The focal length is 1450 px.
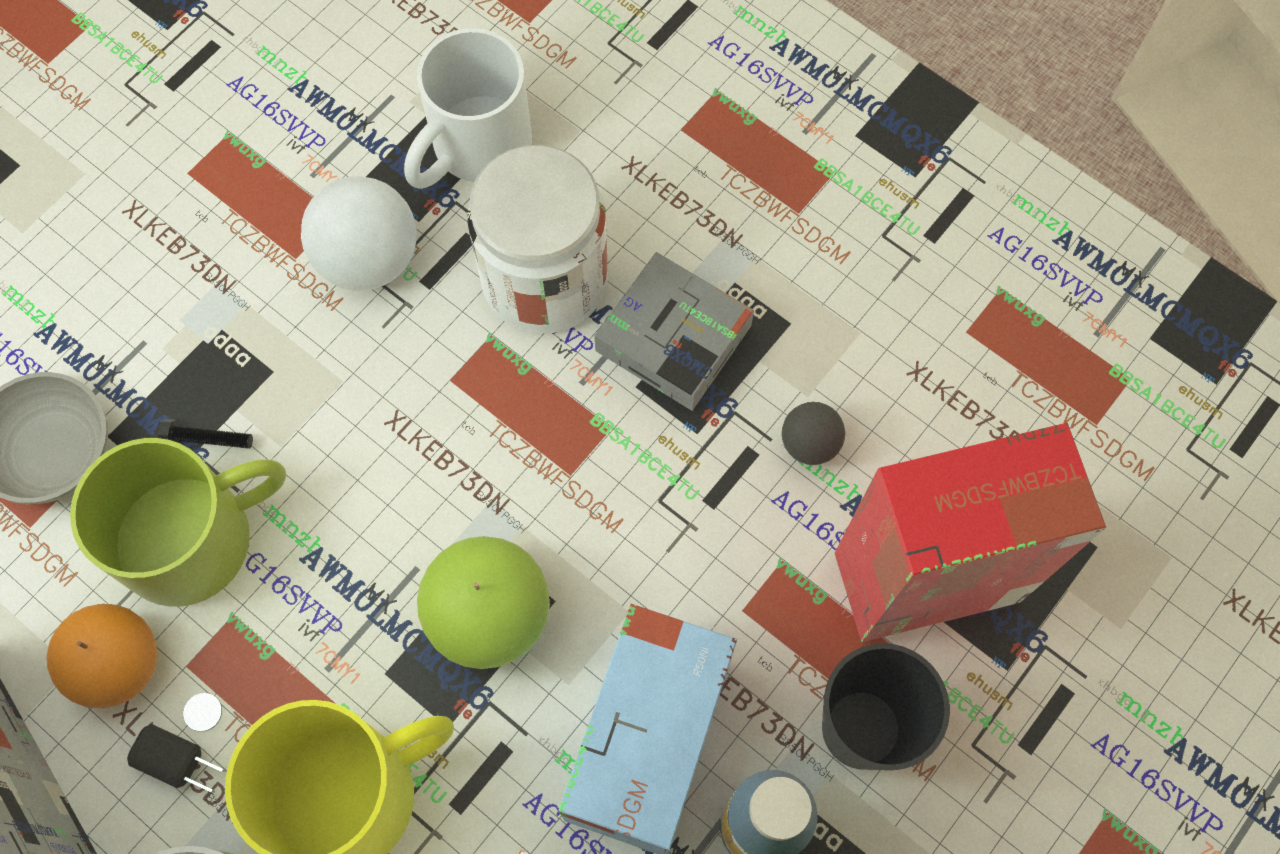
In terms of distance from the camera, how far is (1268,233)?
1.798 m

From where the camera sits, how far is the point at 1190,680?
2.888ft

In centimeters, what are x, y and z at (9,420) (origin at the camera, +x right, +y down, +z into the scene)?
(-40.1, -0.4, 92.1)

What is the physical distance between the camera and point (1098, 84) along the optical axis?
187.6 cm

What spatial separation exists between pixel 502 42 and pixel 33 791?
53.1 centimetres

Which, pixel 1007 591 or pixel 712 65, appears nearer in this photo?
pixel 1007 591

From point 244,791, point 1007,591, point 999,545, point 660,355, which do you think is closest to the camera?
point 999,545

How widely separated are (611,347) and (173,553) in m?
0.302

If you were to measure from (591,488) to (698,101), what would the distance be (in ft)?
0.957

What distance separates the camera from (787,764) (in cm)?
86.3

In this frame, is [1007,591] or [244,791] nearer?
[244,791]

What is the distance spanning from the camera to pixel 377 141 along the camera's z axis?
1.003 m

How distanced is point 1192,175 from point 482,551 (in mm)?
1321

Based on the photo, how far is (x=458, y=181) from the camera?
39.07 inches

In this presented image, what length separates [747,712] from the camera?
0.873 metres

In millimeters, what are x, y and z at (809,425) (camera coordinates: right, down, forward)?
(104, -1, 893)

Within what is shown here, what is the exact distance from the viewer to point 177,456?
0.870 meters
